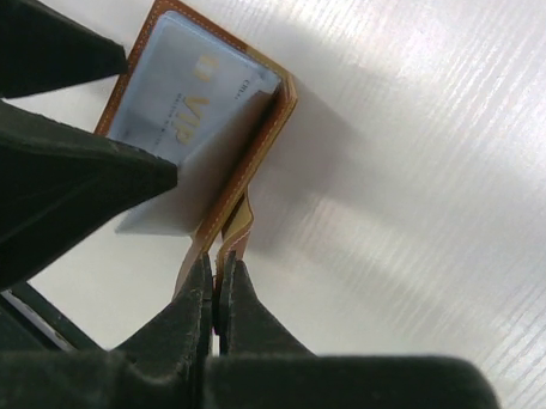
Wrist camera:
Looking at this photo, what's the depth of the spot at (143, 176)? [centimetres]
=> 16.9
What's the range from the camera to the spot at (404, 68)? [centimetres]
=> 21.4
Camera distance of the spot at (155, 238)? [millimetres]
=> 277
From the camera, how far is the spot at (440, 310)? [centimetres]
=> 22.4
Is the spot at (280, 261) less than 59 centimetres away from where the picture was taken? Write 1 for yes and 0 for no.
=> 1
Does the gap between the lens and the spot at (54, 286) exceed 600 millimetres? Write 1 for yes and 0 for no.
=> 0
